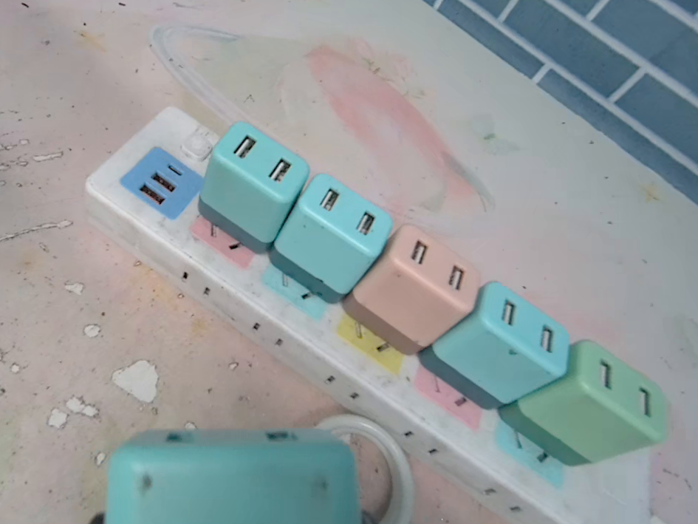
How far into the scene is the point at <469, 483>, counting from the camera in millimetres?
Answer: around 257mm
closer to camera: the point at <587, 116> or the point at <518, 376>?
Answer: the point at <518, 376>
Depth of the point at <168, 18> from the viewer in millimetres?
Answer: around 364mm
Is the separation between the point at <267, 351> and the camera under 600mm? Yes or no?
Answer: yes
